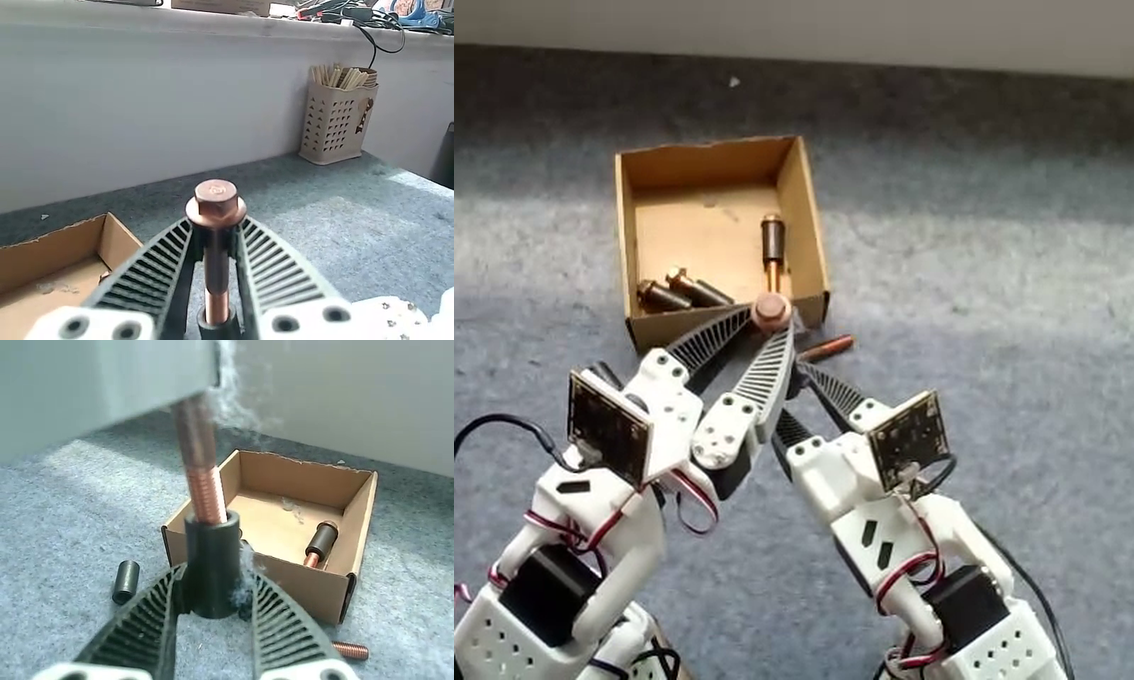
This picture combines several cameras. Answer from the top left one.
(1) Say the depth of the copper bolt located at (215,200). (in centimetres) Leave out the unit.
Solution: 11.5
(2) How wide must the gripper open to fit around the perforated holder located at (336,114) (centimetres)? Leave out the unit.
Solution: 13.8
